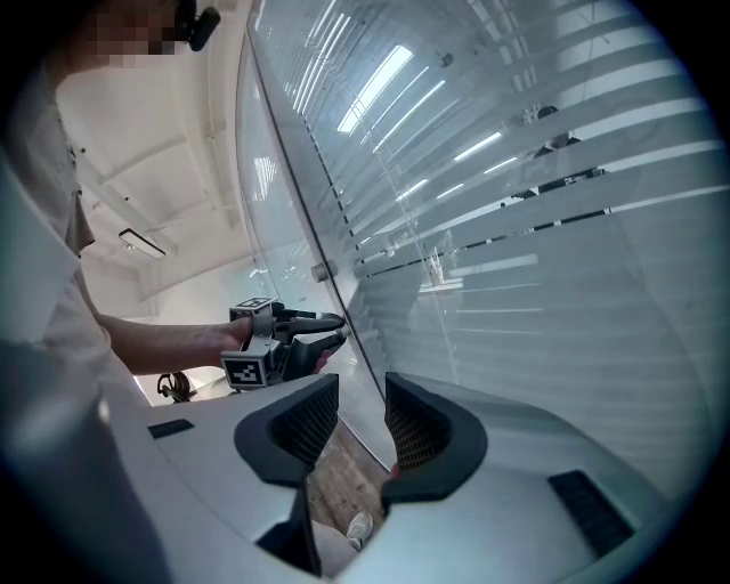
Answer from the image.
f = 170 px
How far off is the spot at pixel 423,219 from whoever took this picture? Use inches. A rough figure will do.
6 in
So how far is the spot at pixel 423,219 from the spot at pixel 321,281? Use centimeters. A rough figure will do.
20 cm
